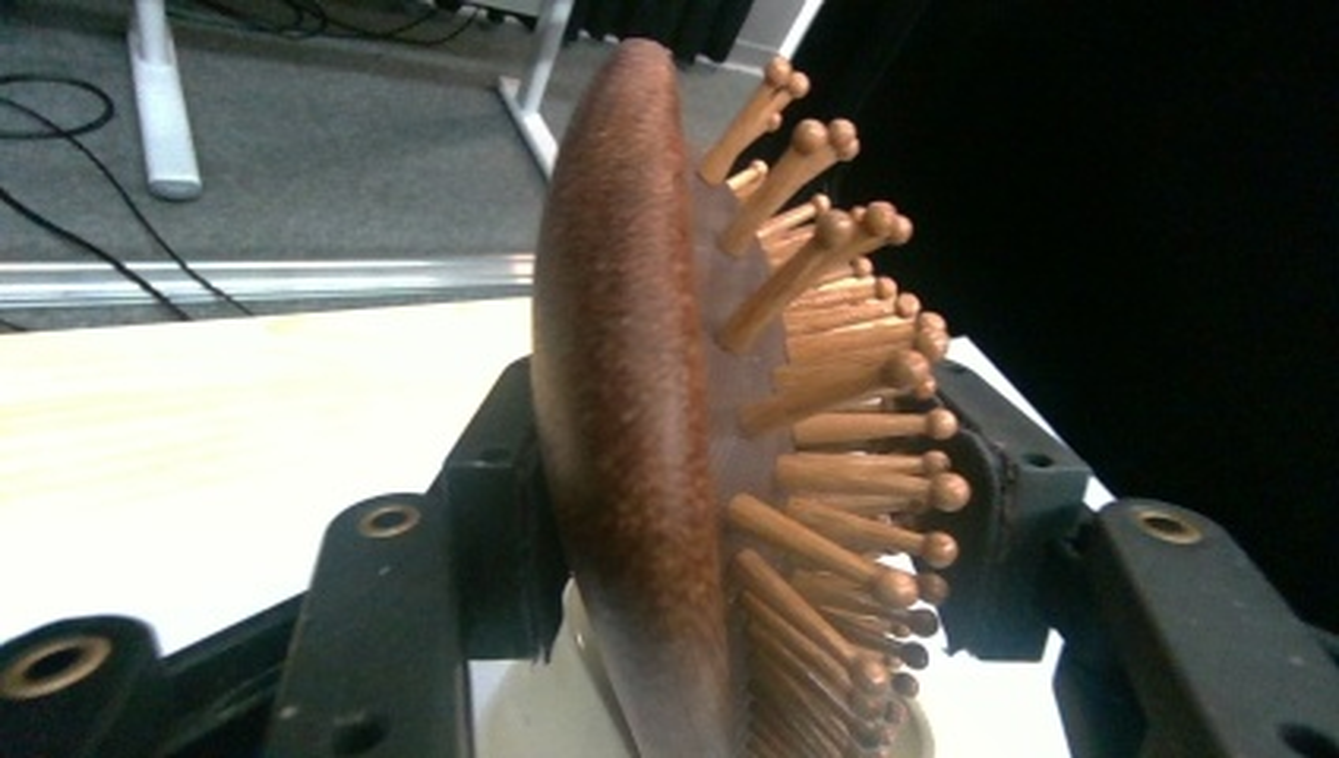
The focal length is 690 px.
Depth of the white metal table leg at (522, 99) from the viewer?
161.0 cm
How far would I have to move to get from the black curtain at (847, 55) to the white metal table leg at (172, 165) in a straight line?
118.3 cm
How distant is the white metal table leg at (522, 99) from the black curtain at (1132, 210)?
126.2 cm
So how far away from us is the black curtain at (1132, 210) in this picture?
101.2 cm
